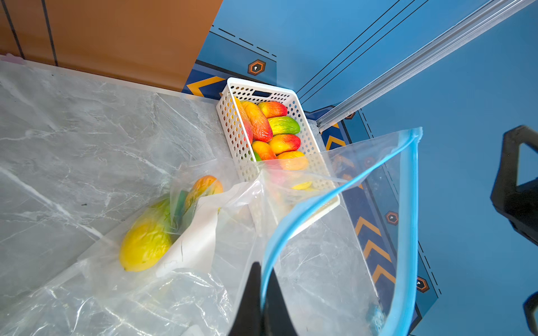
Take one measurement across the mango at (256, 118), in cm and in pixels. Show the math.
Actual size ≈ 10.2 cm
Edges: (251, 102), (265, 142)
Apparent size = sqrt((265 - 251)^2 + (142 - 102)^2) = 42 px
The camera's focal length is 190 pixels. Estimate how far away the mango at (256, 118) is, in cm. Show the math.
Distance from the camera = focal length * actual size / apparent size = 190 * 10.2 / 42 = 46.1 cm
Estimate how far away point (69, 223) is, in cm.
24.7
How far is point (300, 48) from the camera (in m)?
0.439
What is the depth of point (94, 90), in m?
0.319
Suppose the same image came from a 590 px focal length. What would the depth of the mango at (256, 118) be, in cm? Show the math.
Distance from the camera = focal length * actual size / apparent size = 590 * 10.2 / 42 = 143.3 cm
